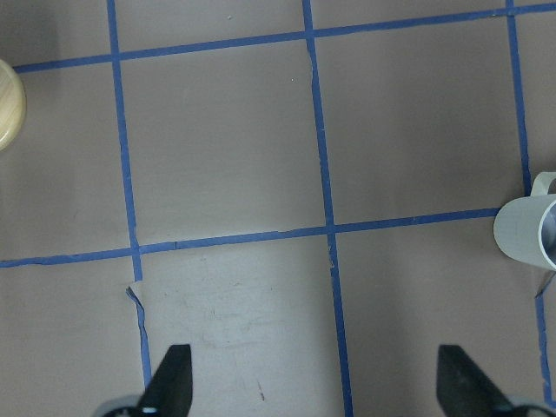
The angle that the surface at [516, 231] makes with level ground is 86°.
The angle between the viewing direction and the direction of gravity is 1°.
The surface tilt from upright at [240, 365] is 90°.
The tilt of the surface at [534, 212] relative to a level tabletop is 87°.
